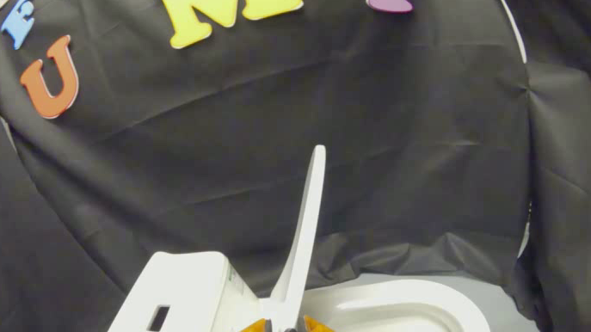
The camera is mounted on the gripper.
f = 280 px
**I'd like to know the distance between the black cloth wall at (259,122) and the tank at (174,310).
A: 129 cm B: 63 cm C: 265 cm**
B: 63 cm

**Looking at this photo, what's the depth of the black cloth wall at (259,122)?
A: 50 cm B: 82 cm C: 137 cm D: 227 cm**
B: 82 cm

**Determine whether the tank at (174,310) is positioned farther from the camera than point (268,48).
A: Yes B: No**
B: No

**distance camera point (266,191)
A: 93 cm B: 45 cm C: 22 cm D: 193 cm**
A: 93 cm

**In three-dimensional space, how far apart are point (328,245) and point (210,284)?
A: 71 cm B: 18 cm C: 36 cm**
A: 71 cm

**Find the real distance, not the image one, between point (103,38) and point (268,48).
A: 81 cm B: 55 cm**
B: 55 cm

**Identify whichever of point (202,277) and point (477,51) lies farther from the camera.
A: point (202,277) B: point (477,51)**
B: point (477,51)

